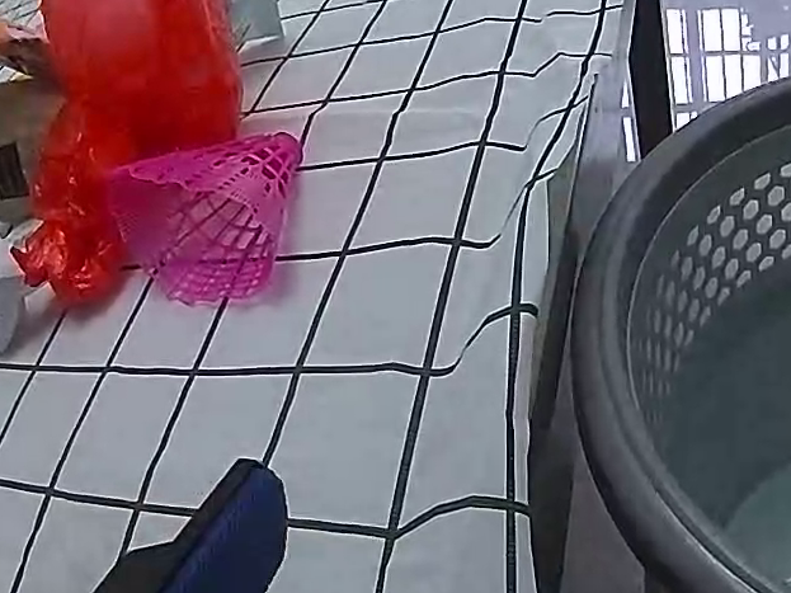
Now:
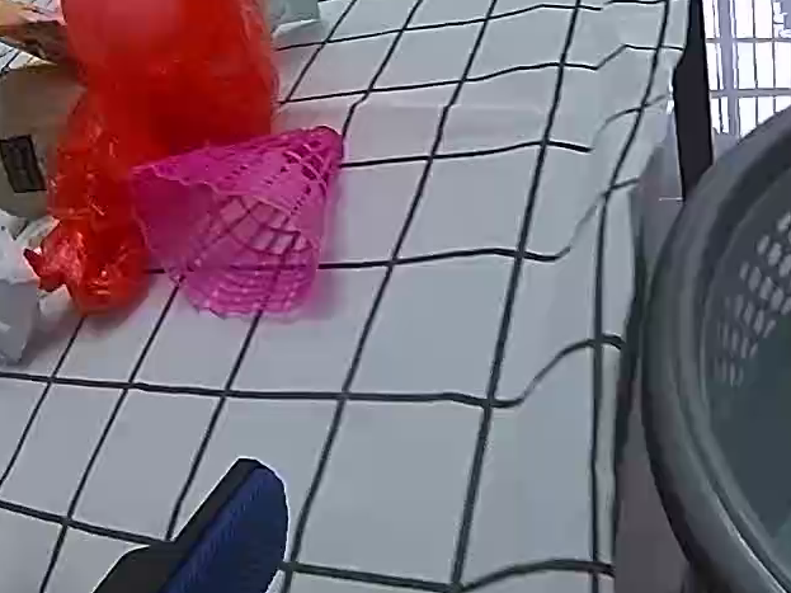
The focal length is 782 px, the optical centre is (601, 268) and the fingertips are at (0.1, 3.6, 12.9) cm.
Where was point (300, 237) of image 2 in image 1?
[262, 233]
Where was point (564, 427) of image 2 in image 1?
[486, 385]
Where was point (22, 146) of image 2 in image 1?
[7, 154]
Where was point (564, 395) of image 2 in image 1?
[486, 357]
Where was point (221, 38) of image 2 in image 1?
[190, 53]
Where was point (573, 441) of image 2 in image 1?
[493, 396]
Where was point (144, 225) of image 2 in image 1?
[120, 222]
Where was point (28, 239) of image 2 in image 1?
[14, 239]
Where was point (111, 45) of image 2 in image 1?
[89, 59]
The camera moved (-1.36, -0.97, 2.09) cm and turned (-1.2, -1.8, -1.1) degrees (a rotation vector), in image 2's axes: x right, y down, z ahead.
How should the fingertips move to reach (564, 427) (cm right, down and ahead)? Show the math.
Match in image 1: (486, 385)
Lens distortion: small
Corrected for the turn = (486, 385) rotated by (1.2, 1.8, 1.1) degrees = (509, 366)
Shift in y = 366 - 427 = -61 px
Pixels from centre = 366 - 268 = 98 px
Depth = (focal length · move down - pixels from centre · move ahead) / shift = (782 · (-0.97) - 98 · 2.09) / (-61) = (-758.54 - 204.82) / (-61) = -963.36 / (-61) = 15.8 cm
Right of the camera = (x - centre x) · depth / focal length = (564 - 601) · 15.8 / 782 = -0.7 cm
Down from the camera = (y - centre y) · depth / focal length = (427 - 268) · 15.8 / 782 = 3.2 cm
Offset = (right, down, depth) - fingertips = (-0.7, 3.2, 15.8) - (0.1, 3.6, 12.9) = (-0.8, -0.4, 2.9) cm
If I closed now, would that point be between the fingertips? no
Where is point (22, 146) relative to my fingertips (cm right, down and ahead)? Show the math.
Match in image 1: (7, 154)
Lens distortion: too large to triangulate
Depth ≈ 22.8 cm
Right of the camera ≈ -21.5 cm
Down from the camera ≈ -4.5 cm
Offset = (right, down, depth) - fingertips = (-21.5, -4.5, 22.8) - (0.1, 3.6, 12.9) = (-21.6, -8.1, 9.9) cm
If I closed now, would that point be between the fingertips? no
